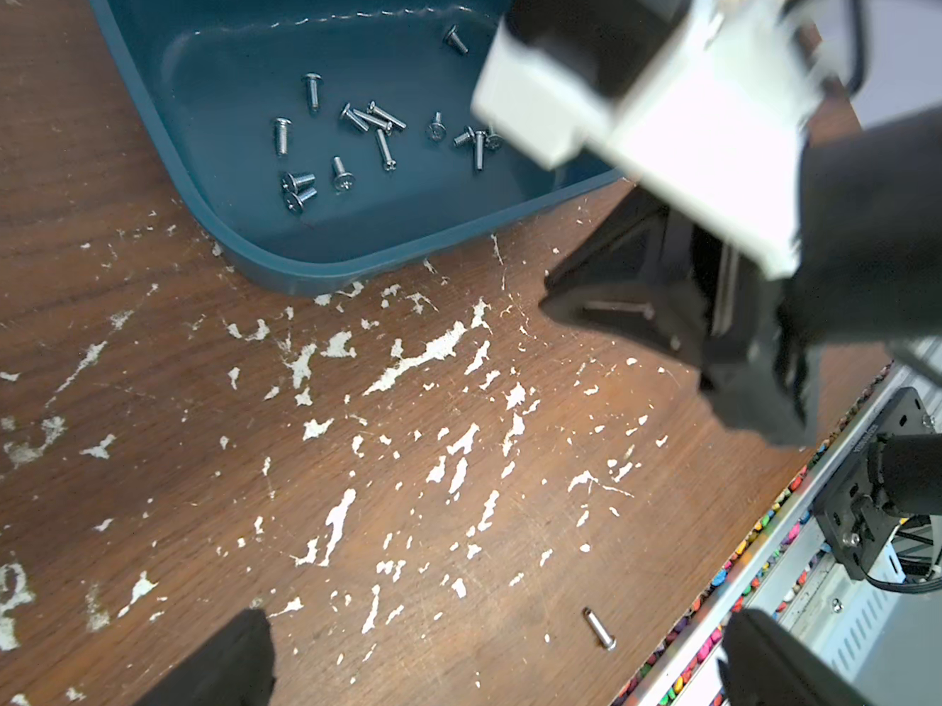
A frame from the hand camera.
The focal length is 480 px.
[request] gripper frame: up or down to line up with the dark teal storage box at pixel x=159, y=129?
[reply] Up.
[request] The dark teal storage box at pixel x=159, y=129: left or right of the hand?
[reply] Left.
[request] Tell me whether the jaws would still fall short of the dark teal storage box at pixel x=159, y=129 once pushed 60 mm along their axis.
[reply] Yep.
